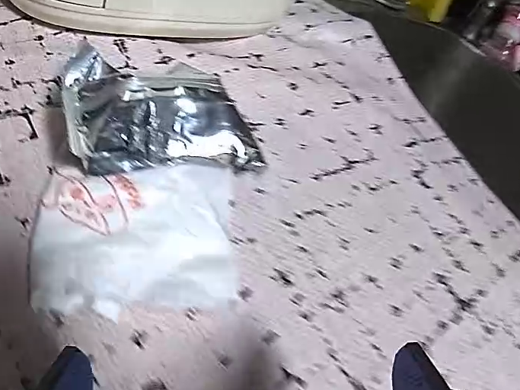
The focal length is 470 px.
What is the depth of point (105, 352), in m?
0.149
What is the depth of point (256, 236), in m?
0.202
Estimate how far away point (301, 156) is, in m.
0.247
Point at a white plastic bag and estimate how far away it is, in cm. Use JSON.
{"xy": [145, 237], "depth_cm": 17.8}
